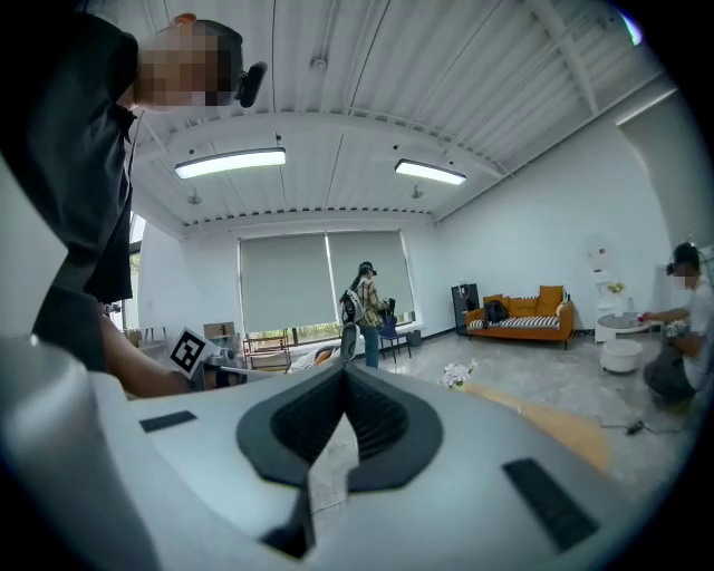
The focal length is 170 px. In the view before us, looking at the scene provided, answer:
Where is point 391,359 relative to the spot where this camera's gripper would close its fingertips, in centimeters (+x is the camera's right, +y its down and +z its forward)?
(74.0, 129.2, 268.2)

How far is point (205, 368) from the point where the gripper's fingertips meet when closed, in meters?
0.258

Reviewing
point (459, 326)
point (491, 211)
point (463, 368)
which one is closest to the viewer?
point (463, 368)

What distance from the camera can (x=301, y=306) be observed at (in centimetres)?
315.2

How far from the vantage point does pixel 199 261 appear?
261.7cm

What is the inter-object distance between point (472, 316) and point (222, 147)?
14.939 ft

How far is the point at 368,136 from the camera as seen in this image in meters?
1.462

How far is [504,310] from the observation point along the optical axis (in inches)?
84.53

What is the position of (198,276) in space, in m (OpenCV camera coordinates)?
(-2.903, -0.150, 2.587)

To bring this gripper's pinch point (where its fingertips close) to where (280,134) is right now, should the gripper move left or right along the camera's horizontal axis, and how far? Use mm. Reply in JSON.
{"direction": "left", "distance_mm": 741}

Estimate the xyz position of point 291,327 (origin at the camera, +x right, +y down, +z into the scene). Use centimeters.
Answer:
(-109.9, 82.8, 305.8)

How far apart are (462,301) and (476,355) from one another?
4.510ft

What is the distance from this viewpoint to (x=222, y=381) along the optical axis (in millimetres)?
212

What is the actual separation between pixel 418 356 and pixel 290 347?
2350 millimetres

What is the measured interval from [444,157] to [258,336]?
171.59 inches

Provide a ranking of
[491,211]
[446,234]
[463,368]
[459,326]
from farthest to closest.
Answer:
1. [446,234]
2. [459,326]
3. [491,211]
4. [463,368]

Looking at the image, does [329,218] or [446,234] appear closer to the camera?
[329,218]

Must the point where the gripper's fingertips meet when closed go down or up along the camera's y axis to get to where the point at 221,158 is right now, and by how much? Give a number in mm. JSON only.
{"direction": "up", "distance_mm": 1255}

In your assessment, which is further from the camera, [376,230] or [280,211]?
[376,230]

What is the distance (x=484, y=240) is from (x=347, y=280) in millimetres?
2949

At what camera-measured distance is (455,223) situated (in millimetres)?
3434

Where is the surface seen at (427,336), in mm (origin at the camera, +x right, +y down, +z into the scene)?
(1770, 1189, 3522)

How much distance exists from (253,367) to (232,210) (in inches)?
110.25

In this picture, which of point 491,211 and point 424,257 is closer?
point 491,211

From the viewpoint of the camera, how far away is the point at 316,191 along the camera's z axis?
8.405 feet

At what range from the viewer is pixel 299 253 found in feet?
10.720

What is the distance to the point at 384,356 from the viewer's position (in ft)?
9.882
